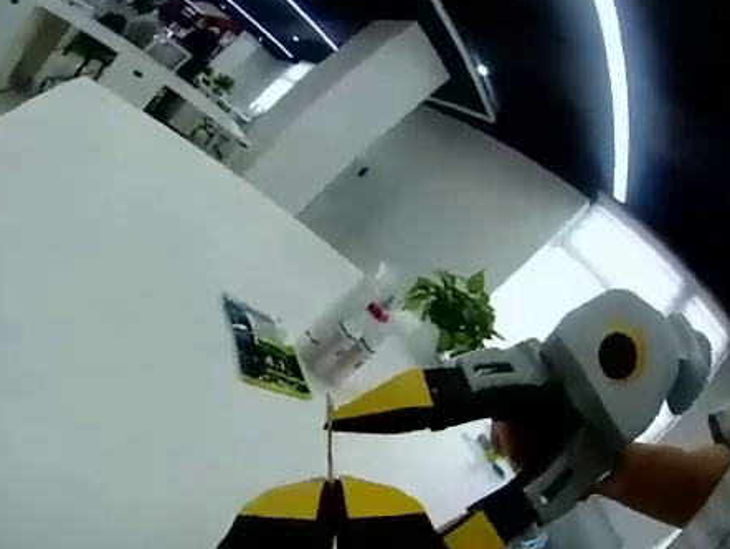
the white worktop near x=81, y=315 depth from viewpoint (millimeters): 221
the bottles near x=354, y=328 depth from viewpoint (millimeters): 490
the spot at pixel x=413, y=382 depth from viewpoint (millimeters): 153
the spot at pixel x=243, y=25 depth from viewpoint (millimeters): 4885
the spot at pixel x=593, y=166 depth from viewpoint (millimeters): 2617
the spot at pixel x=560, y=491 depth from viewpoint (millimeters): 117
